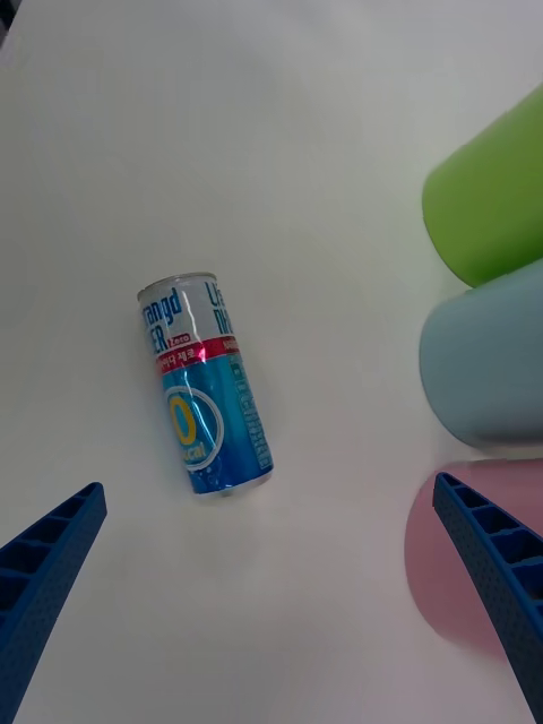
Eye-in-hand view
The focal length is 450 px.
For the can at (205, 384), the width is 5.0 centimetres.
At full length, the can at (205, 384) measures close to 12.9 centimetres.
